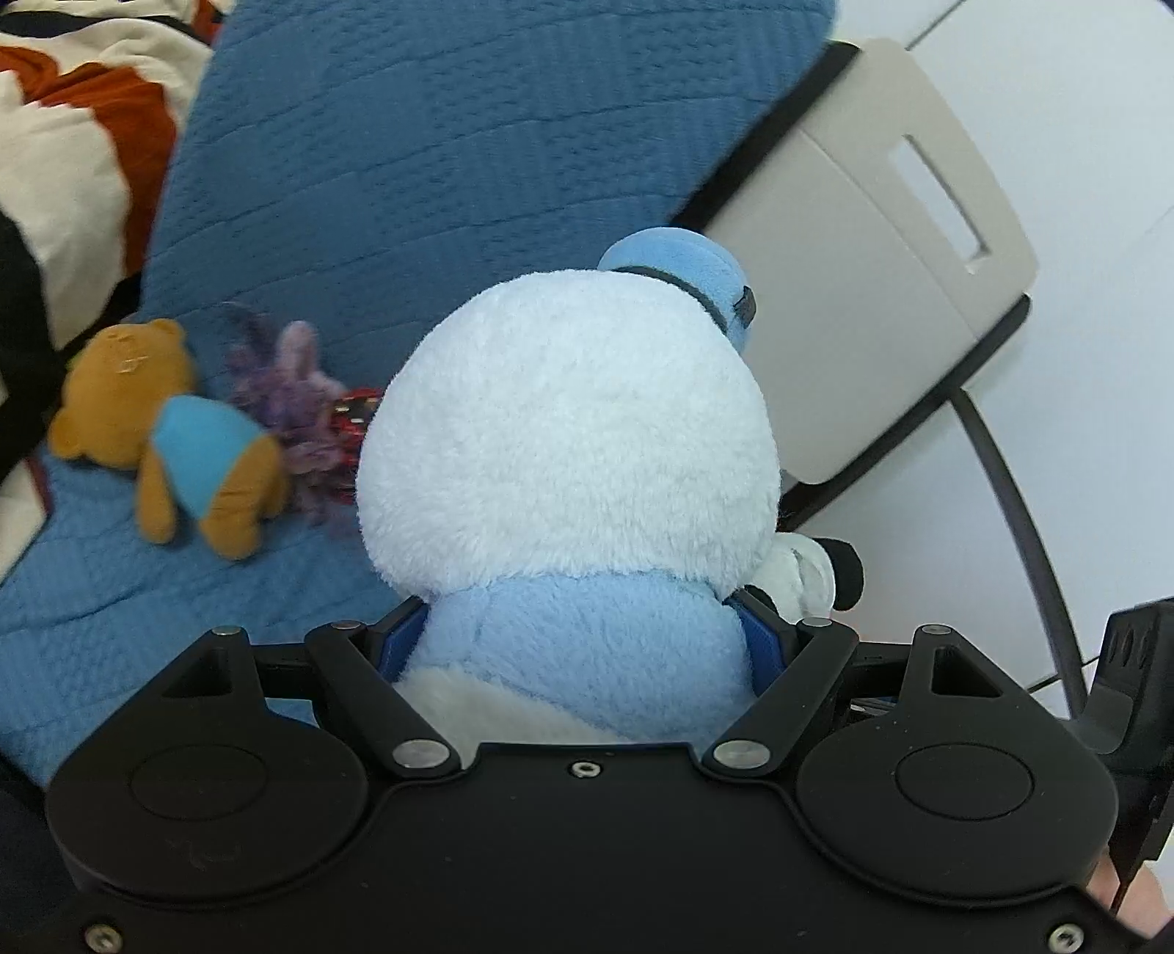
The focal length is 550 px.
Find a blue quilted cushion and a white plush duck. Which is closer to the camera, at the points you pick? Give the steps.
Blue quilted cushion: at (440, 161), depth ≈ 31.6 cm
White plush duck: at (566, 425), depth ≈ 11.2 cm
Comparison: 11.2 < 31.6
Closer to the camera: white plush duck
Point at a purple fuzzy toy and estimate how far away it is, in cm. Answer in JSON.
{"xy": [293, 403], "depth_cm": 36.5}
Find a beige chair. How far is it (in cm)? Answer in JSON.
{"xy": [880, 241], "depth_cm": 34.9}
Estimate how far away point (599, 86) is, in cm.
28.1
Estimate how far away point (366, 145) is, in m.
0.307
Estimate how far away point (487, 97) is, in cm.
28.8
